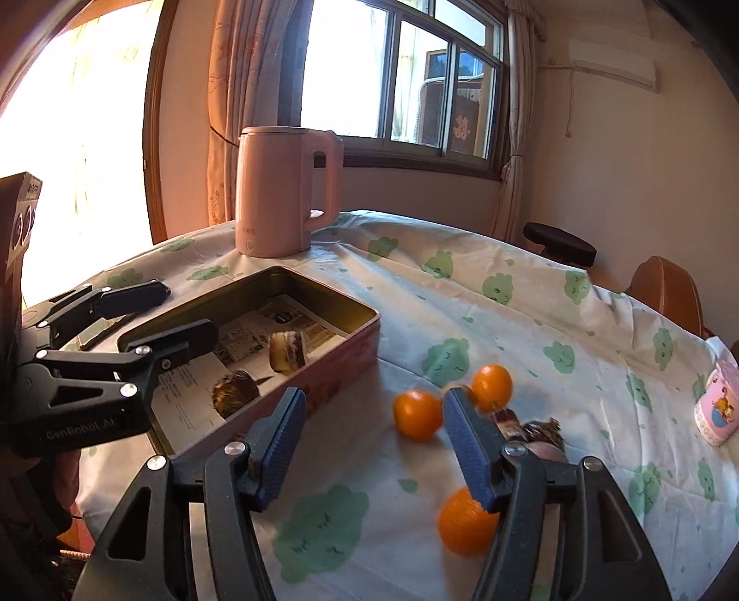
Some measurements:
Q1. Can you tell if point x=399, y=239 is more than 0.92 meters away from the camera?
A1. No.

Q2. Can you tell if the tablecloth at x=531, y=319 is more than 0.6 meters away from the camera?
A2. No.

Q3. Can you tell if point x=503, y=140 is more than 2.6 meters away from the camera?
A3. No.

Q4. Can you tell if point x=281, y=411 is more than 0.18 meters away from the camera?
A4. No.

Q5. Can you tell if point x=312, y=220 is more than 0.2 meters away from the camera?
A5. Yes.

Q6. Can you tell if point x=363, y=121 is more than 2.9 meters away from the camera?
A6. No.

